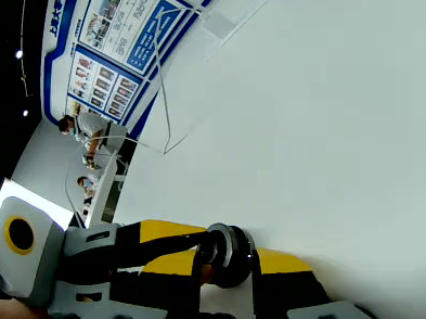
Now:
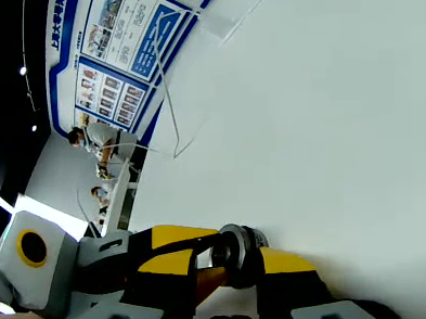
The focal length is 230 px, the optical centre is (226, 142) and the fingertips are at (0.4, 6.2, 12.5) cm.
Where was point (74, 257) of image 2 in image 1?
[60, 247]
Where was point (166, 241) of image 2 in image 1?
[154, 236]
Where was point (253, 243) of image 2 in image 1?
[242, 243]
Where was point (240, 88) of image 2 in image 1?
[234, 89]
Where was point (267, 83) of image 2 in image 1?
[261, 86]
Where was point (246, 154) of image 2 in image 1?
[237, 155]
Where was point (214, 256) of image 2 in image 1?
[200, 253]
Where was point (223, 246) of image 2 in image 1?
[211, 245]
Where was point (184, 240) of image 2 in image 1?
[173, 236]
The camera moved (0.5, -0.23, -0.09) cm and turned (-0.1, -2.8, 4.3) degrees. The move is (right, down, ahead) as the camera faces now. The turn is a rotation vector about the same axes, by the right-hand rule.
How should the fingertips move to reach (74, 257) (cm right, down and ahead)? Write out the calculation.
Same point in image 1: (60, 247)
Lens distortion: too large to triangulate
Depth ~ 14.0 cm
Right of the camera ~ -12.4 cm
Down from the camera ~ 9.4 cm
From the fingertips = (right, down, depth) - fingertips = (-12.4, 9.4, 14.0) - (0.4, 6.2, 12.5) = (-12.8, 3.2, 1.5) cm
Between the fingers? no
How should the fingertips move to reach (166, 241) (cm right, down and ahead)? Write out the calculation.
Same point in image 1: (154, 236)
Lens distortion: too large to triangulate
Depth ~ 13.9 cm
Right of the camera ~ -4.0 cm
Down from the camera ~ 6.5 cm
From the fingertips = (right, down, depth) - fingertips = (-4.0, 6.5, 13.9) - (0.4, 6.2, 12.5) = (-4.4, 0.3, 1.4) cm
Between the fingers? maybe
